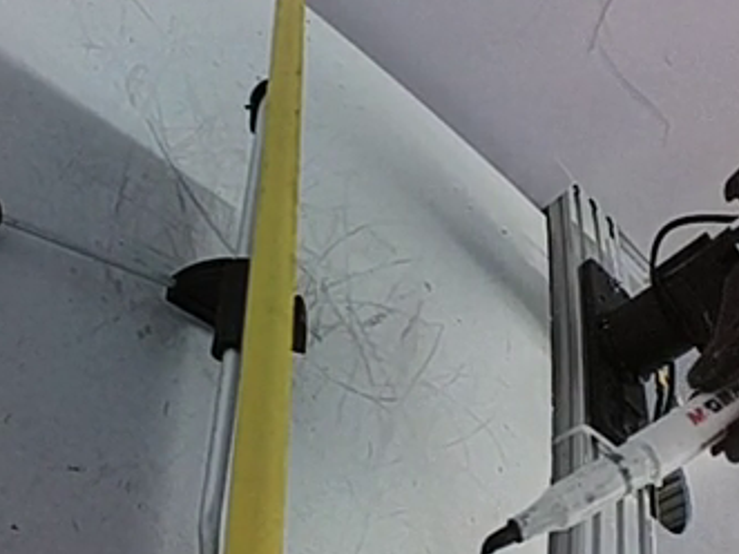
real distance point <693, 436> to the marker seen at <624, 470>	1.7 centimetres
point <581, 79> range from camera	67.1 centimetres
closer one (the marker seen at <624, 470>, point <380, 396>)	the marker seen at <624, 470>
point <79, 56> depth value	39.5 centimetres
